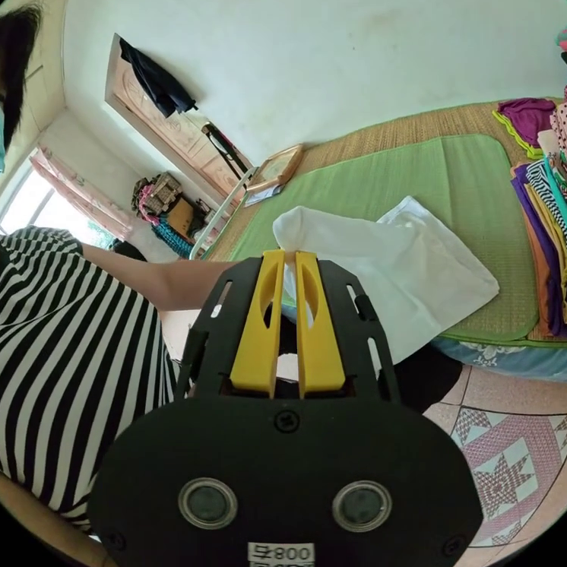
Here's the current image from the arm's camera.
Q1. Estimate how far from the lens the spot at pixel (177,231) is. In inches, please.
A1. Relative to the camera, the spot at pixel (177,231) sits at a depth of 95.1 inches.

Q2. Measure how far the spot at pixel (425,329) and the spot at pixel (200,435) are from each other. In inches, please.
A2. The segment joining the spot at pixel (425,329) and the spot at pixel (200,435) has a length of 17.1 inches.

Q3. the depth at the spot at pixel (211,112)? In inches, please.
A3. Along the camera's viewing axis, the spot at pixel (211,112) is 44.0 inches out.

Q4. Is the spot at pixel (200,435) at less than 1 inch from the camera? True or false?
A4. False.

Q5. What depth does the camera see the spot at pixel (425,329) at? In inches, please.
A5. From where the picture was taken, the spot at pixel (425,329) is about 14.1 inches away.

